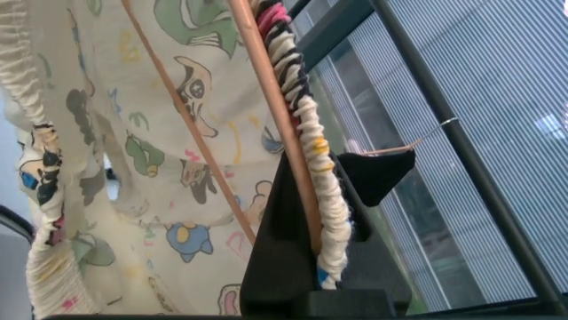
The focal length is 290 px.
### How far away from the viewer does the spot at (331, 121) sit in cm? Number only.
149.1

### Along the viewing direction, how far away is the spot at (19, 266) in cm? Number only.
71.7

